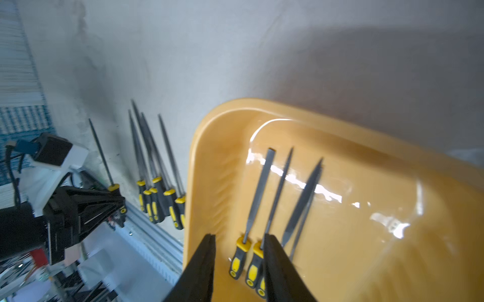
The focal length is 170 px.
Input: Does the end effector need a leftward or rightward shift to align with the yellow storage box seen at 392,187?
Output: right
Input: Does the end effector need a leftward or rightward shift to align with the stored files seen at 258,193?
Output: right
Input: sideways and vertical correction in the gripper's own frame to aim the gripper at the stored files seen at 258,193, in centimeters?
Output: right 1.8 cm, then down 2.8 cm
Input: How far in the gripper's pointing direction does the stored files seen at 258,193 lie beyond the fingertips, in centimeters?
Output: 7.6 cm
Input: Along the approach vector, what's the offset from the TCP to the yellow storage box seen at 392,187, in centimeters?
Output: 3.3 cm
